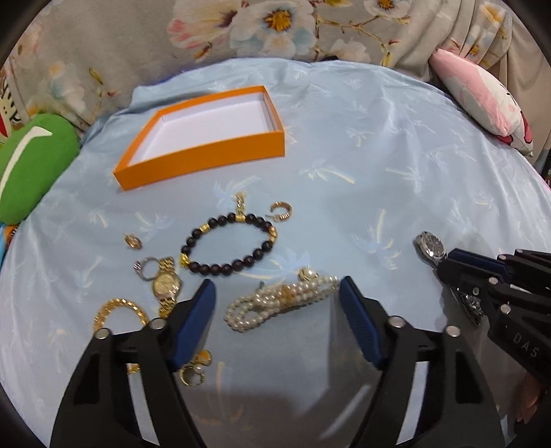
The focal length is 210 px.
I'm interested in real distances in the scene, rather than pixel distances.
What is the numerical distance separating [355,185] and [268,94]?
0.708ft

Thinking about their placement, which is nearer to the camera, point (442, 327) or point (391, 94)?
point (442, 327)

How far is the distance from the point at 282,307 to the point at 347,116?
28.9cm

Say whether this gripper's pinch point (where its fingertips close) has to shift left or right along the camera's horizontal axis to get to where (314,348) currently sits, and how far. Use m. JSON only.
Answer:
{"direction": "right", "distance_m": 0.022}

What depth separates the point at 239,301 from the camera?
4.89 inches

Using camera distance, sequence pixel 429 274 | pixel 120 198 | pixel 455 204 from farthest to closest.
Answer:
pixel 120 198 → pixel 455 204 → pixel 429 274

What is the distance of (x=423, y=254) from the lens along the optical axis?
134 millimetres

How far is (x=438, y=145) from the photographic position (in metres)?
0.238

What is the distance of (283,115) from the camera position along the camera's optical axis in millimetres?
290

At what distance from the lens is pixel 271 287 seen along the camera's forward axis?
131mm

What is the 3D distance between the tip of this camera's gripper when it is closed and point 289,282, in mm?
10

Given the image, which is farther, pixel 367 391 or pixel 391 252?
pixel 391 252

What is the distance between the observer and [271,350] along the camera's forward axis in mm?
106

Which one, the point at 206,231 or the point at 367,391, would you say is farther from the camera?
the point at 206,231

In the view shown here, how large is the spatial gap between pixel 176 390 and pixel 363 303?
82 mm

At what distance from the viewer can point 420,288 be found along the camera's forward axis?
0.117 m

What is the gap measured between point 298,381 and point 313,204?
13.3 centimetres

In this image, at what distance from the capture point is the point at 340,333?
0.355 ft

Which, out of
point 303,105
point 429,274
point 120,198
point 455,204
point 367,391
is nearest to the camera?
point 367,391

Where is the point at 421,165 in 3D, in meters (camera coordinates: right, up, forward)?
(0.174, 0.070, 0.203)

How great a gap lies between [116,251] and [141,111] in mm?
390

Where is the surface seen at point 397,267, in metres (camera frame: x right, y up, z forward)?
(0.086, -0.031, 0.130)

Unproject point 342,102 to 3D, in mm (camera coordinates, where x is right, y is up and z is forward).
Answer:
(118, 214, 316)

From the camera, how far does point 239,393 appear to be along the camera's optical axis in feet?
0.292

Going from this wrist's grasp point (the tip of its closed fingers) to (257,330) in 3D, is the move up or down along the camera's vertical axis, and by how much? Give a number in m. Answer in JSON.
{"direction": "down", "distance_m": 0.028}

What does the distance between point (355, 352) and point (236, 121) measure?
0.318 m

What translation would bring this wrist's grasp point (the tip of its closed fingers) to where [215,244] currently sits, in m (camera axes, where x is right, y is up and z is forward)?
(-0.046, 0.019, 0.026)
